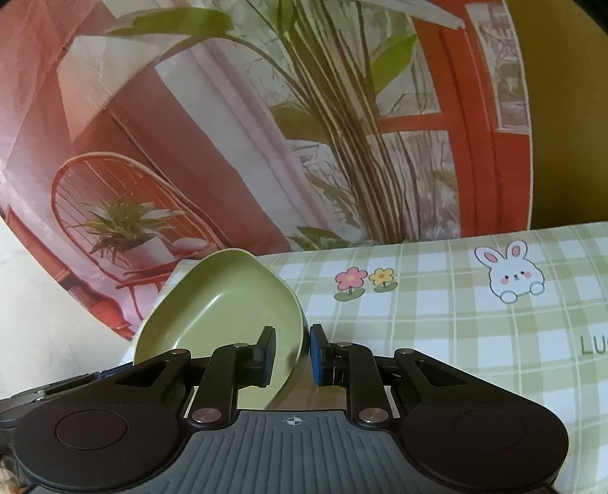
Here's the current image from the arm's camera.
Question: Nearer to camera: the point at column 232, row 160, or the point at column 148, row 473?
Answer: The point at column 148, row 473, I think.

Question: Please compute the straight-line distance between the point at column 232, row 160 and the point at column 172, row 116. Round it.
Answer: Approximately 11 cm.

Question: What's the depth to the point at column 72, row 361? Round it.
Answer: Roughly 90 cm.

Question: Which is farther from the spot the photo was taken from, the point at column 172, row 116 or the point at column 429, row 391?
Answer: That's the point at column 172, row 116.

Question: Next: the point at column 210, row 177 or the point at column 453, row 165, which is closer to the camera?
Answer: Going with the point at column 453, row 165.

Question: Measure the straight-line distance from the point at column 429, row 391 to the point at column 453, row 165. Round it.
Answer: roughly 31 cm

